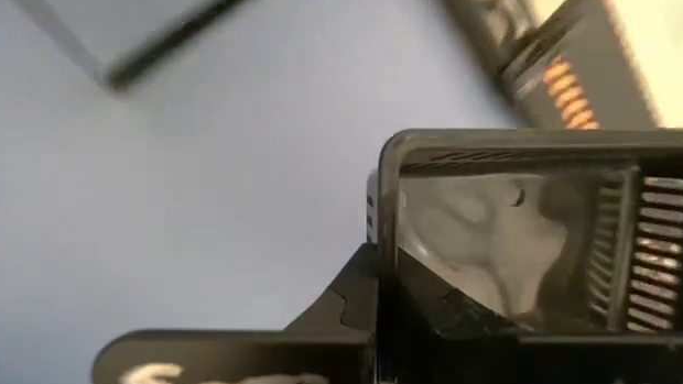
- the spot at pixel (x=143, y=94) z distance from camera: 18 cm
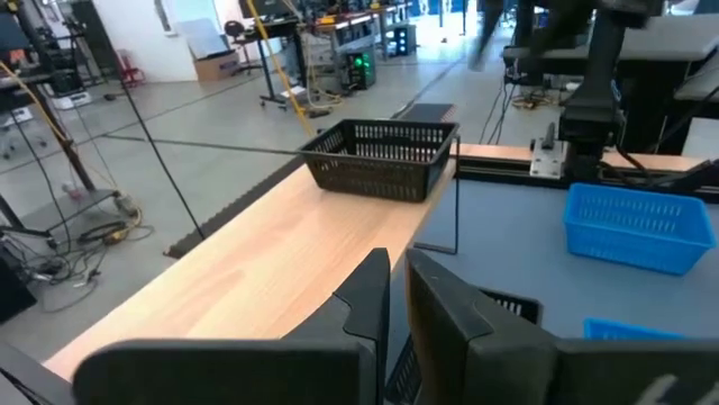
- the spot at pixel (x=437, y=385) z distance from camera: 8 cm
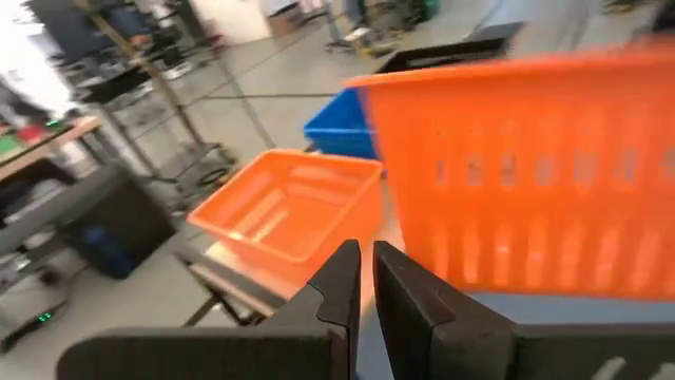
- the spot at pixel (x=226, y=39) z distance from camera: 589 cm
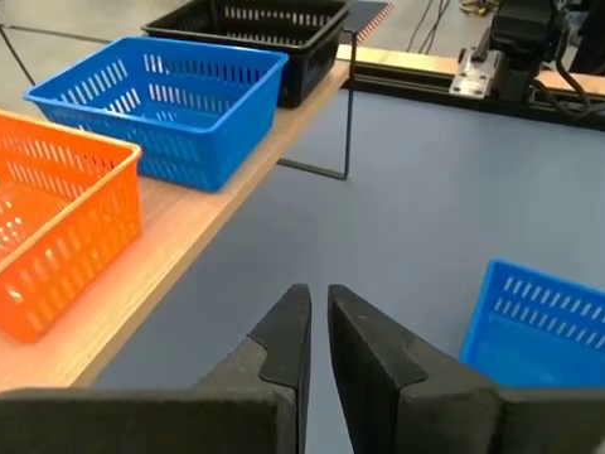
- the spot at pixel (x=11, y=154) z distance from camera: 27 cm
